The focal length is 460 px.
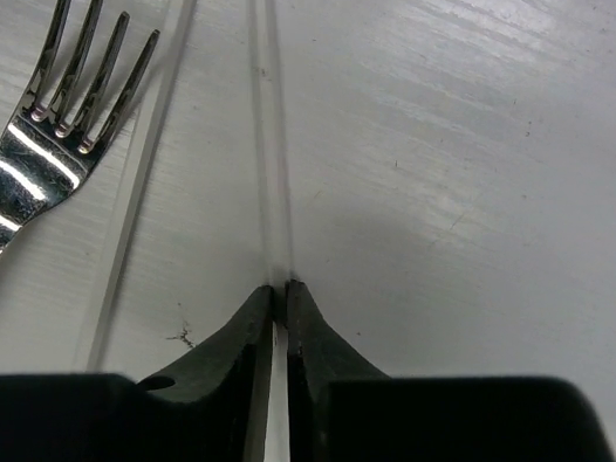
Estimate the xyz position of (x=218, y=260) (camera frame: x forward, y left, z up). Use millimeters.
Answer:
(143, 28, -9)

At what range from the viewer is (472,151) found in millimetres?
132

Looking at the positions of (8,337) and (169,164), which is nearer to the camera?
(169,164)

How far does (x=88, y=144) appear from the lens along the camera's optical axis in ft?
0.408

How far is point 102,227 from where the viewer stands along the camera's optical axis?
0.136 m

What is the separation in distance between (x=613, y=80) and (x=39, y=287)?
178mm

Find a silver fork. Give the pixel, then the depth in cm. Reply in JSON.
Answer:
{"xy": [49, 117], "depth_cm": 12.1}

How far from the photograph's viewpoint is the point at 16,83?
0.118 meters

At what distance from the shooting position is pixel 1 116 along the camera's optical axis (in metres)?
0.122

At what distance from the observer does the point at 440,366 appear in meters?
0.163

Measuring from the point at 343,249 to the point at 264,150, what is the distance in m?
0.039

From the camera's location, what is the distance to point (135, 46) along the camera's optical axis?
116 mm

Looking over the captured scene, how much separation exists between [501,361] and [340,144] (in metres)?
0.099

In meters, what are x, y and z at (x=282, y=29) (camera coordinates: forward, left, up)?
(0.116, 0.006, 0.051)

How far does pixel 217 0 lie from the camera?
0.113 m

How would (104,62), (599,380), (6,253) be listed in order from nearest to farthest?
(104,62), (6,253), (599,380)

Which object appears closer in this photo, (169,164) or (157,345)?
(169,164)

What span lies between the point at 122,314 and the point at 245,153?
0.068 m

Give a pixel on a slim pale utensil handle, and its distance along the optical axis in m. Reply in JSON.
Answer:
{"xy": [269, 128], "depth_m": 0.126}
